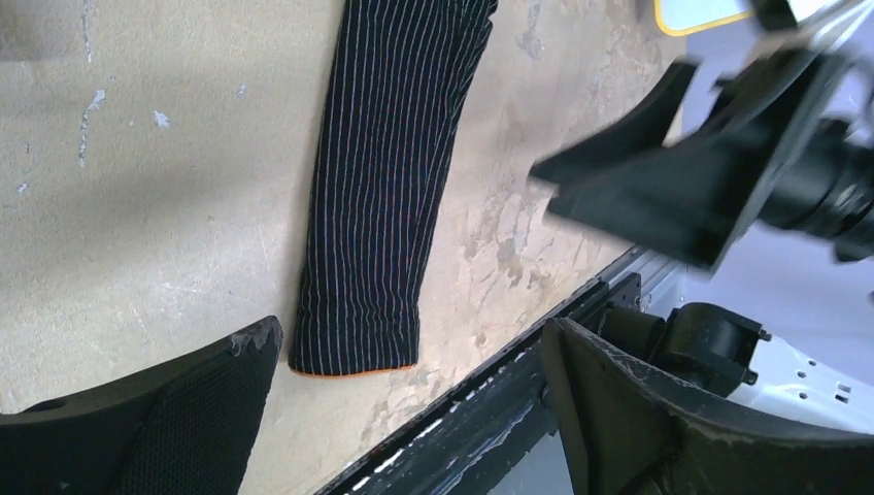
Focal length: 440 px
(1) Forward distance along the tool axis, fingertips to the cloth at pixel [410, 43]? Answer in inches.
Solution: Looks like 7.2 in.
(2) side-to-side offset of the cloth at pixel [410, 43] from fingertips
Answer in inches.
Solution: It's 0.4 in left.
